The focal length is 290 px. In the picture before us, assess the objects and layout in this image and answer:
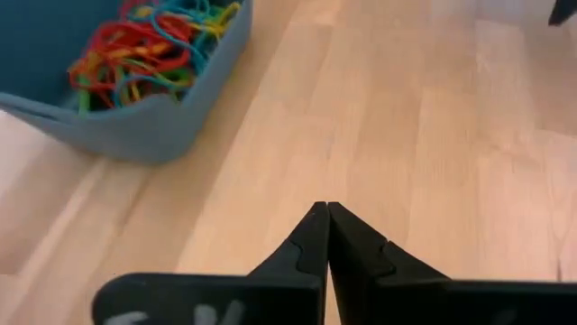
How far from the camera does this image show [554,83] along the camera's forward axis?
0.268m

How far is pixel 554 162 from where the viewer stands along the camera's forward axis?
227 millimetres

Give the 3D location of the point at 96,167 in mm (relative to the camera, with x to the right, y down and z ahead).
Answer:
(-146, 1, 217)

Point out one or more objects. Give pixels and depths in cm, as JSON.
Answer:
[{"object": "bin", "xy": [135, 126], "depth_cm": 16.6}]

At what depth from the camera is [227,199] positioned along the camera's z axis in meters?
0.207

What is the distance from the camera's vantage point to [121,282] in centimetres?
3.5

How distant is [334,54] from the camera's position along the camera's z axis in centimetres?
27.8

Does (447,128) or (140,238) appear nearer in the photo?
(140,238)

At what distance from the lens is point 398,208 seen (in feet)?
0.675

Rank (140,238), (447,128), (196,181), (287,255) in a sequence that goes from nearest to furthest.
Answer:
1. (287,255)
2. (140,238)
3. (196,181)
4. (447,128)

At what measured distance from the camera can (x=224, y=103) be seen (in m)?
0.248

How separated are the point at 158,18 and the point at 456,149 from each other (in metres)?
0.264

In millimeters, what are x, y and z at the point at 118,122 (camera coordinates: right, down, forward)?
(-93, -23, 156)

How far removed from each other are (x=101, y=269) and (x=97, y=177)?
68 mm

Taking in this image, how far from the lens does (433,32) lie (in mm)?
297

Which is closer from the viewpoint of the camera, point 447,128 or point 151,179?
point 151,179

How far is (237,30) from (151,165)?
12.8cm

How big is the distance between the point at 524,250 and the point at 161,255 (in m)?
0.240
